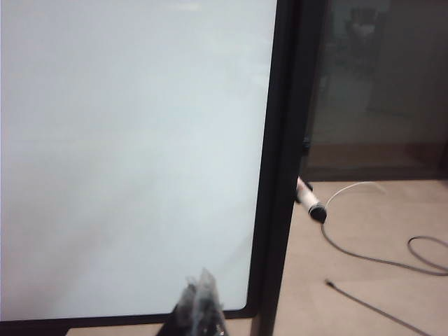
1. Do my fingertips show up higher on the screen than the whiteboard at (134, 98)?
No.
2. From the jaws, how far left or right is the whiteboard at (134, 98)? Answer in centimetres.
Left: 7.7cm.
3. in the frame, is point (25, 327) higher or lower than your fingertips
Lower.
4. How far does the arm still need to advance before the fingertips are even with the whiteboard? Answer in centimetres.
Roughly 20.6cm.
